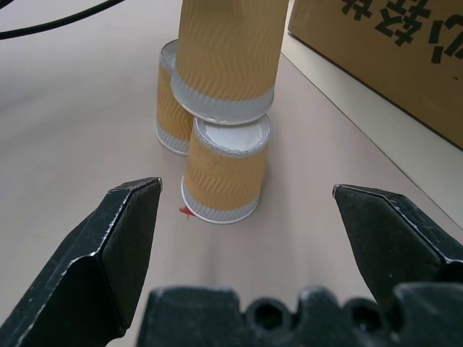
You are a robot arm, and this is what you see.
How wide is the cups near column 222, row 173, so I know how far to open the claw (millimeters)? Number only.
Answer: 57
